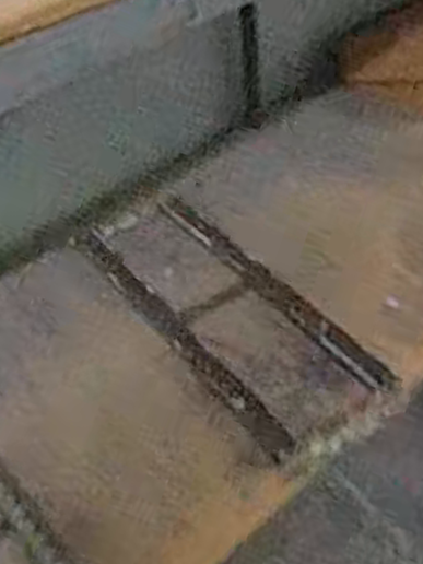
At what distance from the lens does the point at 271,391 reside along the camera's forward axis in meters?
1.03

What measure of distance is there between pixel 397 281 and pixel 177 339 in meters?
0.32

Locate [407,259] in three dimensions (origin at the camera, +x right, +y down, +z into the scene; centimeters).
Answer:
(27.9, -3.3, 121.2)

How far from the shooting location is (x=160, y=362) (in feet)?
3.49

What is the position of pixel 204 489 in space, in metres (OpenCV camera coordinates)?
(-0.007, 0.226, 0.951)

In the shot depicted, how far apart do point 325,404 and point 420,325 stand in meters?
0.18

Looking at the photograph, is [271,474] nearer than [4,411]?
Yes

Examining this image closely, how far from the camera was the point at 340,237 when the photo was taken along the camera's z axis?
1266 mm

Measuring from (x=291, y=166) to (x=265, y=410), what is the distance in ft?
1.80

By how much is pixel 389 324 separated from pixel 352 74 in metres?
0.62

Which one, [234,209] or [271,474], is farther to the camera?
[234,209]

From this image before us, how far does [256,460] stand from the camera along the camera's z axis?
0.96 m

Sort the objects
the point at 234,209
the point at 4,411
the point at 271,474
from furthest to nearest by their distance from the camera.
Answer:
the point at 234,209 → the point at 4,411 → the point at 271,474

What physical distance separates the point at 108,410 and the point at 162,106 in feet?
1.98

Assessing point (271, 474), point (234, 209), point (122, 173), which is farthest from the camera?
point (122, 173)

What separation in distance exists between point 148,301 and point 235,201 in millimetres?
261

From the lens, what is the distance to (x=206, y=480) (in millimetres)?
958

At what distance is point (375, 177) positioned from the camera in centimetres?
139.1

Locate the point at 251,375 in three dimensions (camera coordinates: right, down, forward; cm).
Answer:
(5.0, 11.3, 105.2)

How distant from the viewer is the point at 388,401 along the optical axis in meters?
1.00

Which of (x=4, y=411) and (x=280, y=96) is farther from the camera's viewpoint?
(x=280, y=96)

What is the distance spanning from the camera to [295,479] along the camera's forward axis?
0.93m

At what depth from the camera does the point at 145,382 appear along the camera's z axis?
1052 mm
